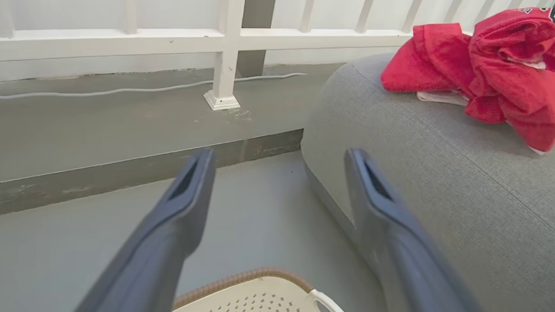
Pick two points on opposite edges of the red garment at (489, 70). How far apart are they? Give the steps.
Physical size ≈ 13.3 cm
Opposite edges: (471, 117), (514, 9)
Apparent size = √((514 - 471)² + (117 - 9)²) = 116 px
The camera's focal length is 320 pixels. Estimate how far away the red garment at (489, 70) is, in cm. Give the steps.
Distance from the camera = focal length × physical size / apparent size = 320 × 13.3 / 116 = 36.7 cm
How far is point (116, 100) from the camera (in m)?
0.755
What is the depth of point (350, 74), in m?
0.549
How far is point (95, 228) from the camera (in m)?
0.573
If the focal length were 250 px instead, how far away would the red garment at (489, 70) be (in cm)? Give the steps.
Distance from the camera = focal length × physical size / apparent size = 250 × 13.3 / 116 = 28.7 cm
